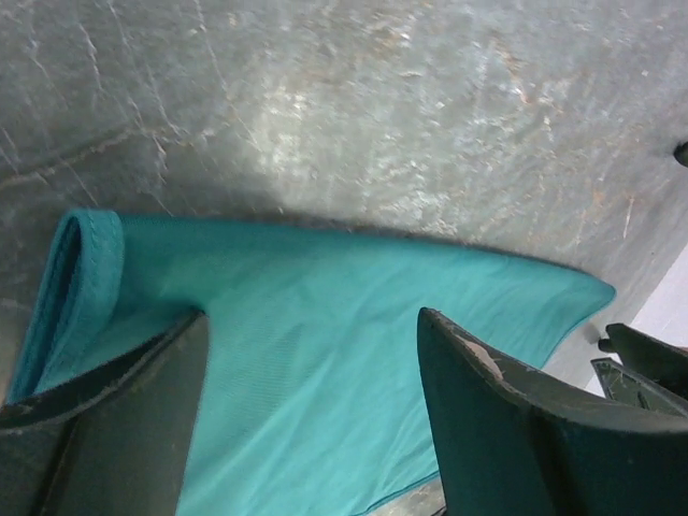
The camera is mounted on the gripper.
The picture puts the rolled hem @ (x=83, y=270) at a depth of ten centimetres.
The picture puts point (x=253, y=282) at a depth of fifteen centimetres.
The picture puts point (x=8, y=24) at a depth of eight centimetres.
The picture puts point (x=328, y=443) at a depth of twenty-five centimetres.
